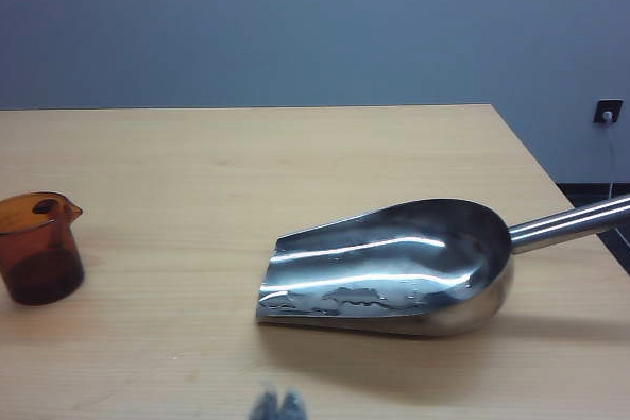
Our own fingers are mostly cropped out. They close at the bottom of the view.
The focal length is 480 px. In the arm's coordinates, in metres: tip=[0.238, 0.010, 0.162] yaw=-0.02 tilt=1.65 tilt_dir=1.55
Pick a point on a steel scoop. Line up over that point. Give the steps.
Steel scoop: pixel (394, 266)
Going straight down, the gripper lands: below the picture
Gap right in the picture ≈ 0.050 m
Gap up in the picture ≈ 0.218 m
Picture right, in the arm's axes = (cos(yaw), sin(yaw)) = (cos(-0.02), sin(-0.02)) = (1.000, -0.020)
Picture up, in the arm's axes = (-sin(yaw), cos(yaw)) = (0.020, 1.000)
Move = gap right × picture right + gap up × picture up = 0.050 × (1.000, -0.020) + 0.218 × (0.020, 1.000) = (0.054, 0.217) m
New position = tip + move = (0.238, 0.010) + (0.054, 0.217) = (0.292, 0.227) m
Distance to move = √(0.054² + 0.217²) = 0.224 m
Lined up to begin with (within 0.02 m)? 0.224 ≥ 0.02, so no
